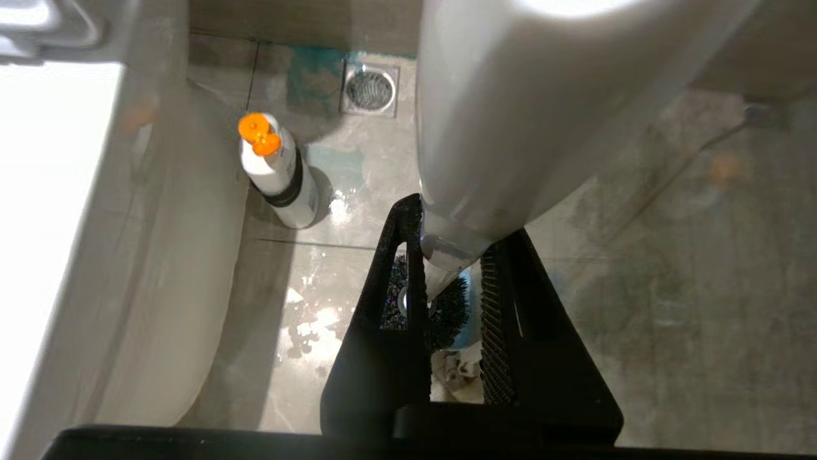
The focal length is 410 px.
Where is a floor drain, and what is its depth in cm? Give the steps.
Position in the image: (370, 78)
Edge pixels: (343, 86), (395, 91)
Size in pixels = sqrt((395 - 343)^2 + (91 - 86)^2) = 52 px
Actual size: about 9.3 cm
Distance from the camera = focal length * actual size / size in pixels = 410 * 9.3 / 52 = 73.3 cm
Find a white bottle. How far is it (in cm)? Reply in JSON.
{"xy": [276, 168], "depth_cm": 45.6}
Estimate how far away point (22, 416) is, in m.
0.228
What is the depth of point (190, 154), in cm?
46.4
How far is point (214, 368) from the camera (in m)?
0.609
